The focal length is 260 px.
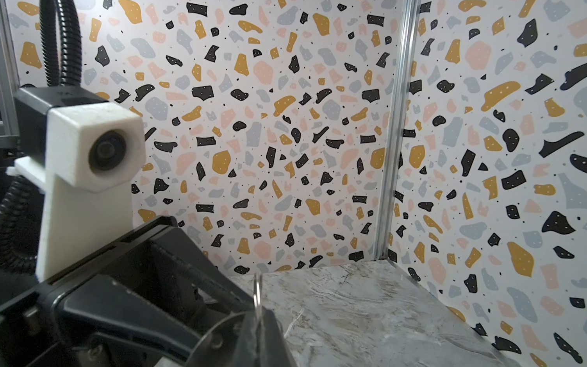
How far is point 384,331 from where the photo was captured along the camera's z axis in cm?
62.2

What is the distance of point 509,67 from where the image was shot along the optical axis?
0.59m

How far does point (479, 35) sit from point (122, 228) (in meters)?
0.79

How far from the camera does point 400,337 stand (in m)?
0.61

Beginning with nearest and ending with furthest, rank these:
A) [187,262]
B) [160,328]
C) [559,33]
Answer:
[160,328] → [187,262] → [559,33]

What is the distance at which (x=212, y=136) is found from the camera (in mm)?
723

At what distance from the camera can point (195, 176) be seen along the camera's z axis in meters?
0.73

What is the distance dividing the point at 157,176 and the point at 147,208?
95mm

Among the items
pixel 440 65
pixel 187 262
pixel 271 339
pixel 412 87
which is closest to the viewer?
pixel 271 339

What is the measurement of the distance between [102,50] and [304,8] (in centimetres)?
54.1

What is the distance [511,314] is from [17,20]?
4.045 feet

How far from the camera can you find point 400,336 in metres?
0.61

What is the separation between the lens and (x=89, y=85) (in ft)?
1.97

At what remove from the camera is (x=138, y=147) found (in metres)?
0.12

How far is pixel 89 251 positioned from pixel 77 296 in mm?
35

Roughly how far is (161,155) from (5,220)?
62.3 cm

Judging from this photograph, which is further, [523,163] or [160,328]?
[523,163]

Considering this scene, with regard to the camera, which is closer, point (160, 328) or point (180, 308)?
point (160, 328)

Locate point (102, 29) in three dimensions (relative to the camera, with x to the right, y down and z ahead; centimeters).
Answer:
(-47.2, -35.6, 57.9)

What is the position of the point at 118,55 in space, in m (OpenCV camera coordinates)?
(-0.445, -0.304, 0.605)

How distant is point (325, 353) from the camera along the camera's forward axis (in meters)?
0.55

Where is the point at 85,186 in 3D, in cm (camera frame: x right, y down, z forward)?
(-8.7, 0.1, 9.9)

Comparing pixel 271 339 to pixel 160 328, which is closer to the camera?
pixel 271 339
